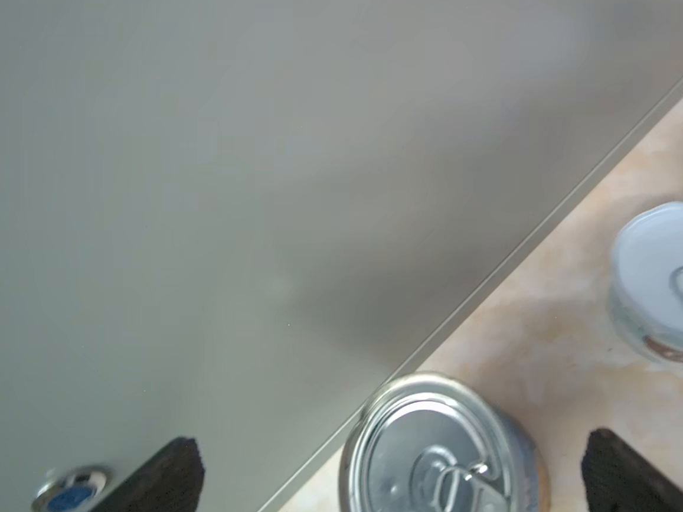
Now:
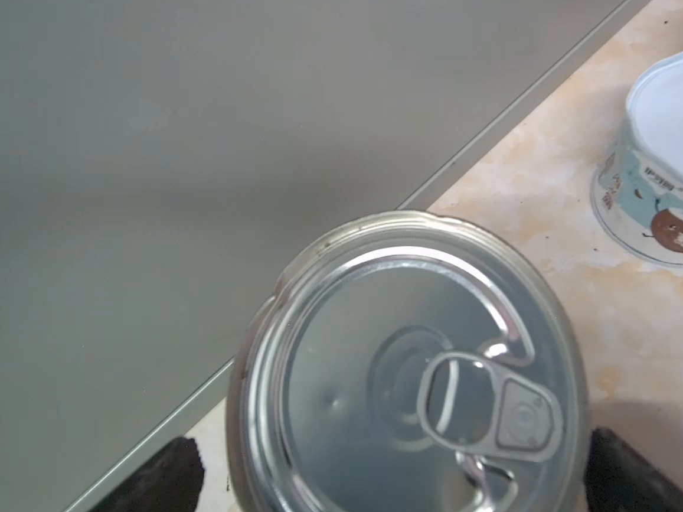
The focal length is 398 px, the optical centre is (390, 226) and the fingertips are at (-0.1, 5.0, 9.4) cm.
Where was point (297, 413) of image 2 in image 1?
[373, 492]
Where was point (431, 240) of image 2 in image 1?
[445, 394]
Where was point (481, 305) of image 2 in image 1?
[471, 438]
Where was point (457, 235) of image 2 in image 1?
[459, 391]
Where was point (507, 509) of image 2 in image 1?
out of view
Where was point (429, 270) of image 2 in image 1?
[443, 413]
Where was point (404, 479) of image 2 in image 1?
out of view
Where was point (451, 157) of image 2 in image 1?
[493, 270]
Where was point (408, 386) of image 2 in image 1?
[430, 483]
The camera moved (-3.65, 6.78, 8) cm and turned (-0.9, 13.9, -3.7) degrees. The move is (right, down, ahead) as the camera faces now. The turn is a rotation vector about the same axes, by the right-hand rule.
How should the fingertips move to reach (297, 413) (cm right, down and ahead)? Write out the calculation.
Same point in image 1: (373, 492)
Lens distortion: small, but non-square pixels can throw off triangulation
Depth ≈ 8.6 cm
Right of the camera ≈ -2.0 cm
Down from the camera ≈ 3.8 cm
Offset = (right, down, depth) − fingertips = (-2.0, 3.8, 8.6) − (-0.1, 5.0, 9.4) = (-1.9, -1.2, -0.8) cm
Would the fingertips close on that exact spot? maybe
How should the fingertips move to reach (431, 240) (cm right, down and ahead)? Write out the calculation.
Same point in image 1: (445, 394)
Lens distortion: small, but non-square pixels can throw off triangulation
Depth ≈ 9.9 cm
Right of the camera = (x − centre x) × depth ÷ focal length = (431 − 390) × 9.9 ÷ 398 = 1.0 cm
Down from the camera = (y − centre y) × depth ÷ focal length = (240 − 226) × 9.9 ÷ 398 = 0.3 cm
Offset = (right, down, depth) − fingertips = (1.0, 0.3, 9.9) − (-0.1, 5.0, 9.4) = (1.1, -4.7, 0.5) cm
Would the fingertips close on that exact spot? no
